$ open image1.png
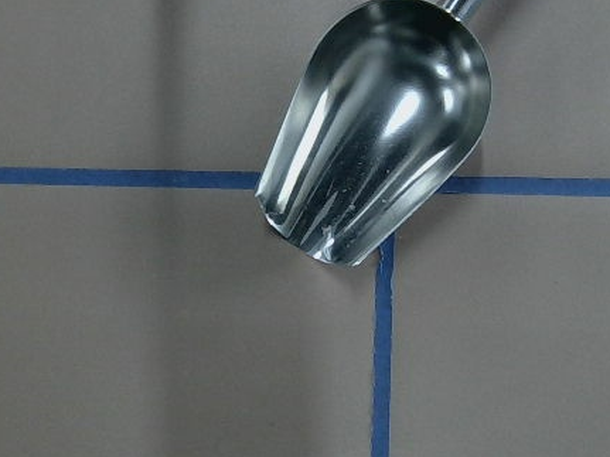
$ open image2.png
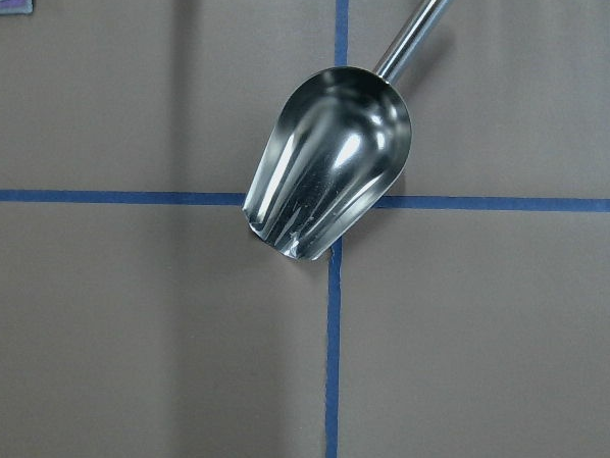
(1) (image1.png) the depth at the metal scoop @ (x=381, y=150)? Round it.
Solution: 34 cm
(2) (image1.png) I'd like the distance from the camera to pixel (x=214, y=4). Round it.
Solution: 38 cm
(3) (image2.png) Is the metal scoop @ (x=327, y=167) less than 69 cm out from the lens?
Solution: yes
